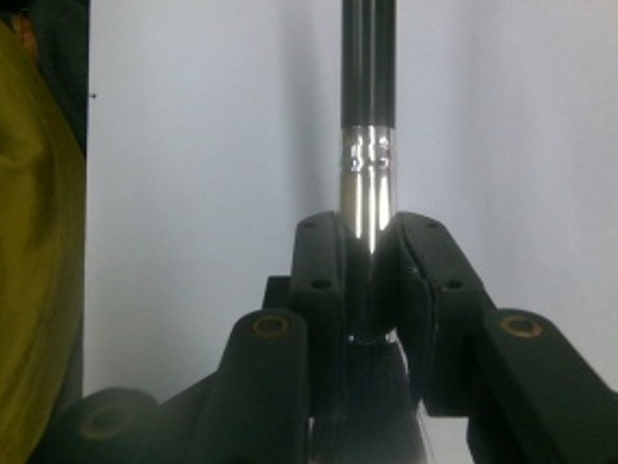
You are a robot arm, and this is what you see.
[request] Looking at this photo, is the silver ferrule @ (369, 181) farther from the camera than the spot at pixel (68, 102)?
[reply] no
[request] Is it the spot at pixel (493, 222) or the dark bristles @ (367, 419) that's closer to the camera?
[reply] the dark bristles @ (367, 419)
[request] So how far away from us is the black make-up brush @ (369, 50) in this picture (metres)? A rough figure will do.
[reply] around 0.08 metres
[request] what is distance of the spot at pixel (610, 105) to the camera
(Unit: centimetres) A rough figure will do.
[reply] around 17 centimetres
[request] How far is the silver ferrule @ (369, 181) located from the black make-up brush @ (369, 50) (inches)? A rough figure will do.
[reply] around 1 inch
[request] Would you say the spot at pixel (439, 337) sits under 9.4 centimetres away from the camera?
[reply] yes
